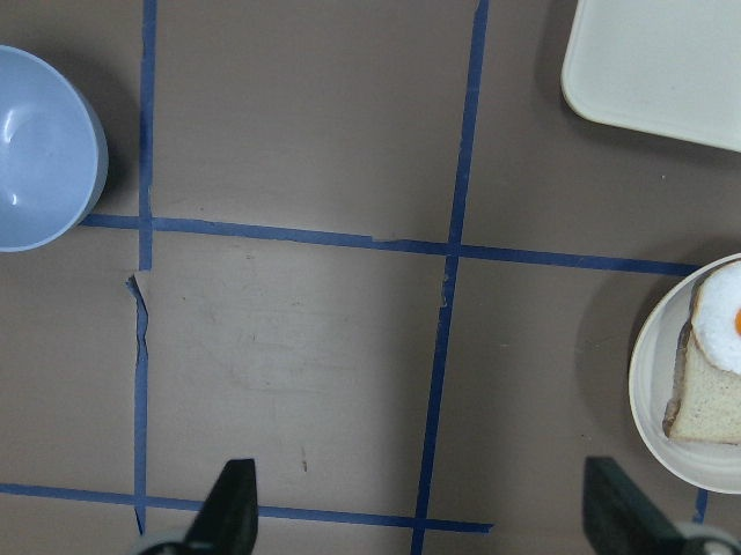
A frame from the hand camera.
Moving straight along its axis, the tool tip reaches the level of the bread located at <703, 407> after 26.1 cm.
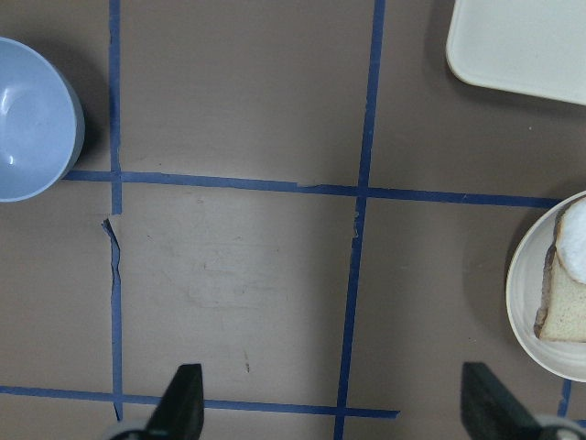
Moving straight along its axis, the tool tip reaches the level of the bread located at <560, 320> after 25.5 cm.
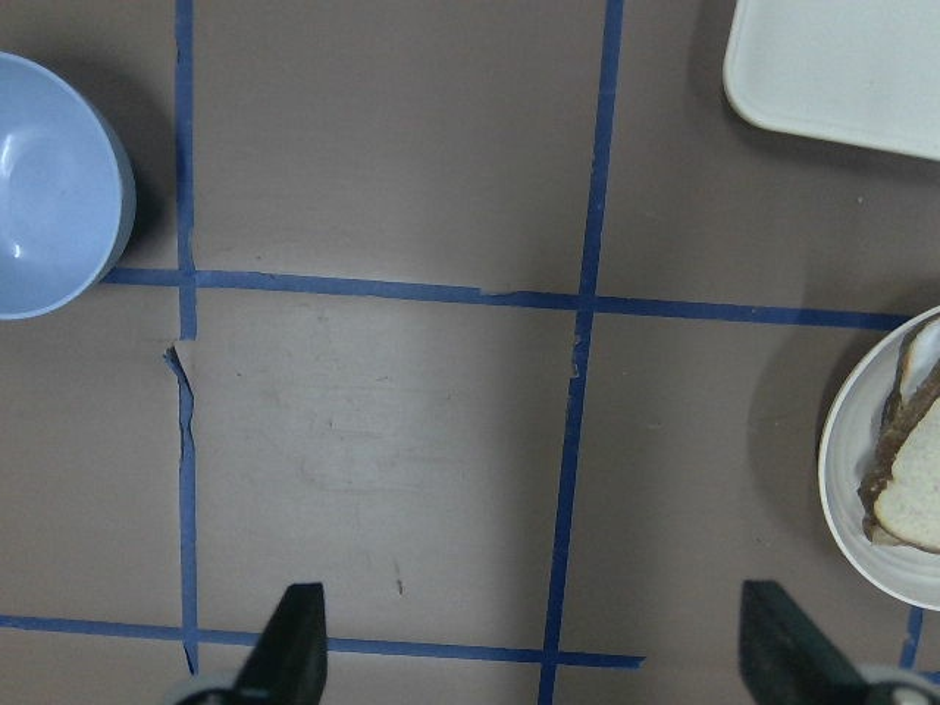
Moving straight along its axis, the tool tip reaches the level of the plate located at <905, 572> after 26.2 cm.
